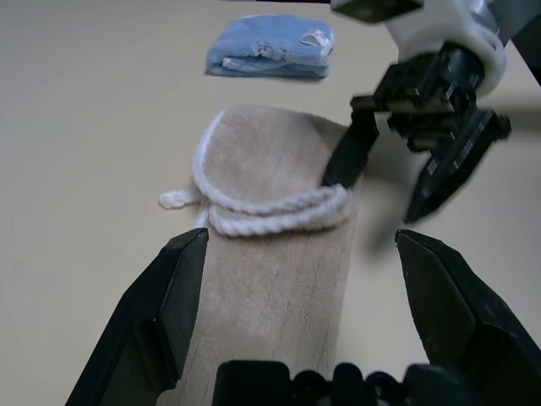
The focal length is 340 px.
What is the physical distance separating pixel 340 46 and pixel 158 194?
1.264 ft

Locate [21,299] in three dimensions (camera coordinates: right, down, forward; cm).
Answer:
(-17.3, 6.5, 23.1)

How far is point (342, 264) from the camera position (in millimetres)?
237

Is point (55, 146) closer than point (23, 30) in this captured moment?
Yes

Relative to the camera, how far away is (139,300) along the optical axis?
0.256 feet

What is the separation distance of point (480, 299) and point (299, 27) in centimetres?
46.6

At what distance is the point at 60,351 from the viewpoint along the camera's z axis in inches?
8.04

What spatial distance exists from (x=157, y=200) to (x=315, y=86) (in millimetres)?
255

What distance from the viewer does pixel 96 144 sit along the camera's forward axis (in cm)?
36.0

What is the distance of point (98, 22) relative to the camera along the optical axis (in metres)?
0.66

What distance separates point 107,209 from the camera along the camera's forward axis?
28.9cm

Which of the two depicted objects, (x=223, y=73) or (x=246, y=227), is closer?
(x=246, y=227)

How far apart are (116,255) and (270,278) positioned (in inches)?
4.79

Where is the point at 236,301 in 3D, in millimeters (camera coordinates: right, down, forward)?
(-22, 62, 215)

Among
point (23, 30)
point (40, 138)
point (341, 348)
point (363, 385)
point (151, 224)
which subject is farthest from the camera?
point (23, 30)

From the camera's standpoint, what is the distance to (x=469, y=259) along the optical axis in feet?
0.78

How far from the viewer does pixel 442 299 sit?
3.48 inches

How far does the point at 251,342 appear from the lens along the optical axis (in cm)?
19.7

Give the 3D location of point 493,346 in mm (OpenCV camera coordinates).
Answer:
(49, 31, 72)

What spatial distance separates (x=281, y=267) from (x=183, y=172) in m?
0.15

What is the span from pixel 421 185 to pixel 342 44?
0.41 meters

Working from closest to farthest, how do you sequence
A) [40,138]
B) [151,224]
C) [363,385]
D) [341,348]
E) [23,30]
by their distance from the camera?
[363,385]
[341,348]
[151,224]
[40,138]
[23,30]
